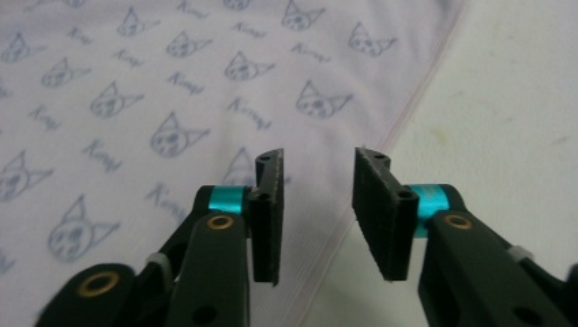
Q1. Can you see whether pixel (18, 312) or pixel (202, 91) is farther from the camera?
1: pixel (18, 312)
2: pixel (202, 91)
A1. 2

Q2. How far into the scene is pixel (289, 119), counting from the camera?
1: 3.3 inches
2: 11.9 inches
3: 6.2 inches
4: 1.7 inches
A2. 3

Q3. Depth of pixel (520, 146) from the viewer?
1: 5.4 inches
2: 3.7 inches
3: 11.4 inches
4: 7.8 inches
A3. 1

Q4. what depth is pixel (29, 184) at
1: 8.8 inches
2: 13.3 inches
3: 5.8 inches
A4. 3

Q5. Let me know whether pixel (21, 289) is farther from the camera than 2.6 inches.
1: No
2: Yes
A5. 2

Q6. what is distance of pixel (457, 52) to the camera
1: 12.5 inches
2: 7.0 inches
A6. 2

